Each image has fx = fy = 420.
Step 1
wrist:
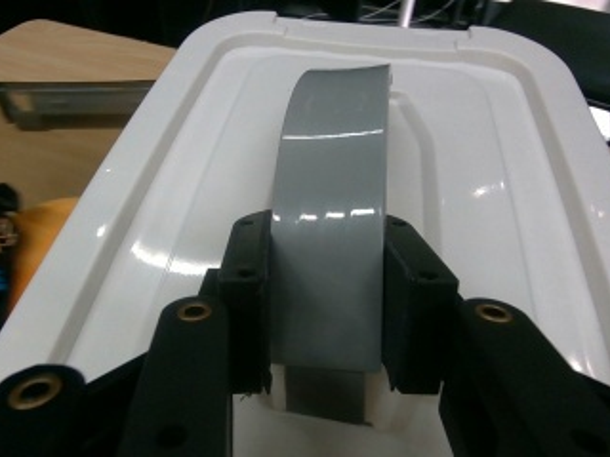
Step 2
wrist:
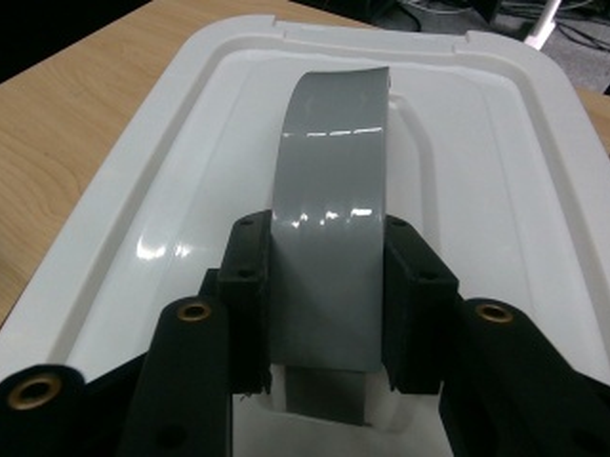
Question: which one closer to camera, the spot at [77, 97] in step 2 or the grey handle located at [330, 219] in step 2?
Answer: the grey handle located at [330, 219] in step 2

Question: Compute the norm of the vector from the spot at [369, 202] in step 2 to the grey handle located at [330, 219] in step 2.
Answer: ~1.0 centimetres

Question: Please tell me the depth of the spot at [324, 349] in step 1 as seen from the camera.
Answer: ~9.7 centimetres

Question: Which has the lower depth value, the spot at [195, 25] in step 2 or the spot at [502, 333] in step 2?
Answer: the spot at [502, 333] in step 2

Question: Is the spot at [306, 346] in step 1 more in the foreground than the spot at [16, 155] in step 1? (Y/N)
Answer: Y

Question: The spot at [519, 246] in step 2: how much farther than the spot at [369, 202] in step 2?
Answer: ~8.9 centimetres

